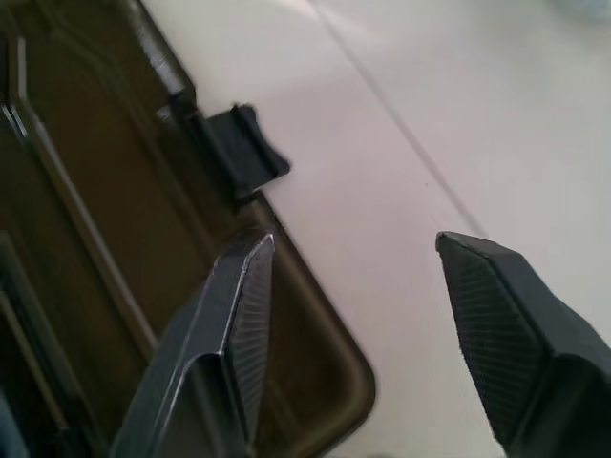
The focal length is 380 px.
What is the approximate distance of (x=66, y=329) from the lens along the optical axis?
128 millimetres

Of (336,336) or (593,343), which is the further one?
(336,336)

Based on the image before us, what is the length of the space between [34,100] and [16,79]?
1.3 cm

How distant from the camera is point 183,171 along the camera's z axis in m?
0.153

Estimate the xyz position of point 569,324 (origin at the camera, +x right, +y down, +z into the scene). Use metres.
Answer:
(0.044, 0.016, 0.061)

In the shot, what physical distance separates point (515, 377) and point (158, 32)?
0.619 feet

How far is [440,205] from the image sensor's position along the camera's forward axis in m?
0.175

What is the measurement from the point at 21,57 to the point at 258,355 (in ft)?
0.559

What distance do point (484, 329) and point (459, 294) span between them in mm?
14

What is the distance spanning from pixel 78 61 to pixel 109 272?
9.7cm

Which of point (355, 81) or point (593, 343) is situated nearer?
point (593, 343)

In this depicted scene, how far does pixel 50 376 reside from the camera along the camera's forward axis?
0.402 ft

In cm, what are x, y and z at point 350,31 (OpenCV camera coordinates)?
(2.8, -11.0, 20.8)

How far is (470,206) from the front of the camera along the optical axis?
17.9cm

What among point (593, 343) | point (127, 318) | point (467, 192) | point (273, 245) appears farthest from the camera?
point (467, 192)

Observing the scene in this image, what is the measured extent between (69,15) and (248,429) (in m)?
0.192

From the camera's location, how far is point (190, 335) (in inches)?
2.43

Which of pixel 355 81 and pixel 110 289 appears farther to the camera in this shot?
pixel 355 81

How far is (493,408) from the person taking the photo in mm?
71

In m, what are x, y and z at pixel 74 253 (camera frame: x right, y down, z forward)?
(-0.083, 0.009, 0.137)

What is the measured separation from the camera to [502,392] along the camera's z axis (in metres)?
0.068

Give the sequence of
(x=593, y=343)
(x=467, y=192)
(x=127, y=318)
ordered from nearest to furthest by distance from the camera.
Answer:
(x=593, y=343) < (x=127, y=318) < (x=467, y=192)

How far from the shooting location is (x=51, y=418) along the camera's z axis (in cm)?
11.9
